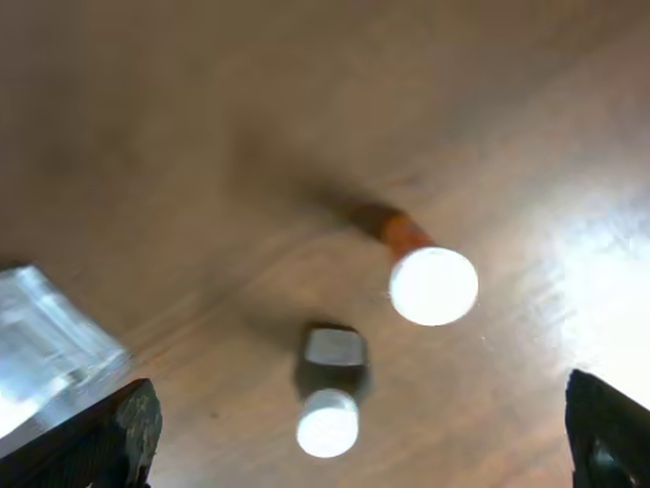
1. For this photo, is the dark bottle @ column 331, row 387 or the orange bottle @ column 423, row 271 closer to the camera?
orange bottle
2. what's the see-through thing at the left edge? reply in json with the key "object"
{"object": "clear plastic container"}
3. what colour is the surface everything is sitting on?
brown
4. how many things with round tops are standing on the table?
two
